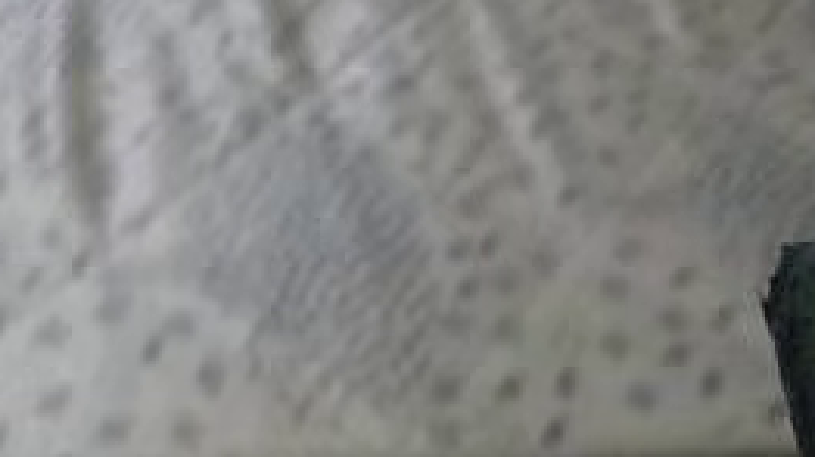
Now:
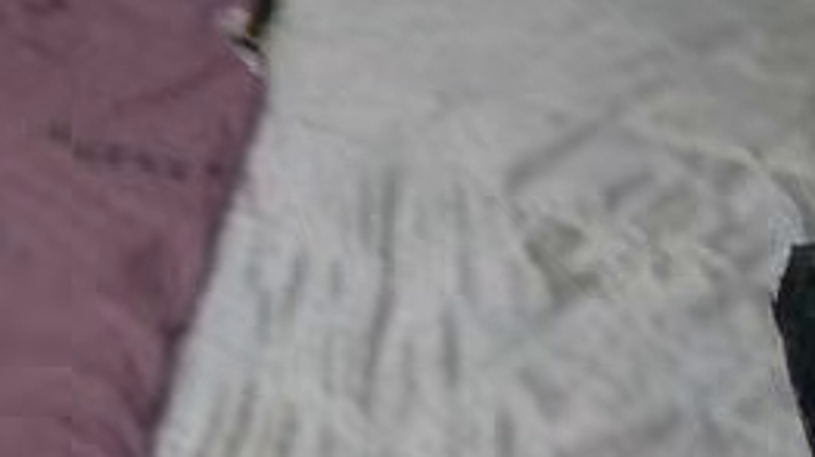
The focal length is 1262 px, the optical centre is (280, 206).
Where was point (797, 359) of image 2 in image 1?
on the gripper
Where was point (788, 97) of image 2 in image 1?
out of view
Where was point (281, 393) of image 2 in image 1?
out of view
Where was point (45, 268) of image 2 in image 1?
out of view
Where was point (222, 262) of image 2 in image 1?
out of view
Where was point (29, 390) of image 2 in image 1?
out of view
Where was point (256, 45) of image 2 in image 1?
out of view
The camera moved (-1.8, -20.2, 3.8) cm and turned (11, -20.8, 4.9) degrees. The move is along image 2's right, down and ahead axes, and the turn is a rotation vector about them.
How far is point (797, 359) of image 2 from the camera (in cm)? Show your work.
In image 1: it moves with the camera, so can't triangulate
Estimated depth ≈ 10.1 cm
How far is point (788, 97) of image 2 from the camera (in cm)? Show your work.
In image 1: out of view, so can't triangulate
Estimated depth ≈ 74.6 cm
